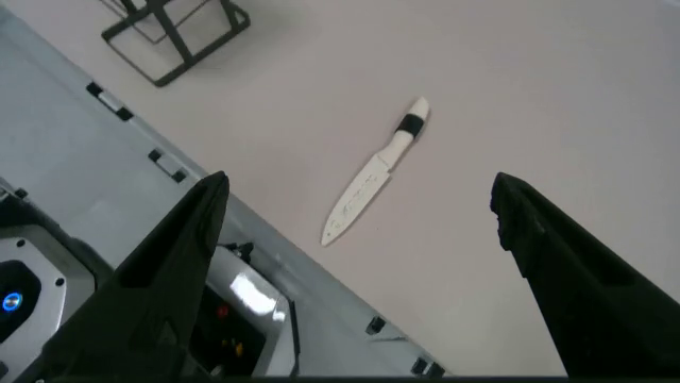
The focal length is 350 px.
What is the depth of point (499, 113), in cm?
35.5
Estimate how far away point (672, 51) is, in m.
0.376
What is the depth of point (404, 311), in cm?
30.0
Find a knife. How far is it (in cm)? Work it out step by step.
Pixel: (375, 181)
Endpoints: (321, 241), (429, 105)
Size in pixels = sqrt((429 - 321)^2 + (241 - 105)^2) = 174 px
True size: about 17.7 cm
Depth = focal length * true size / size in pixels = 350 * 17.7 / 174 = 35.6 cm
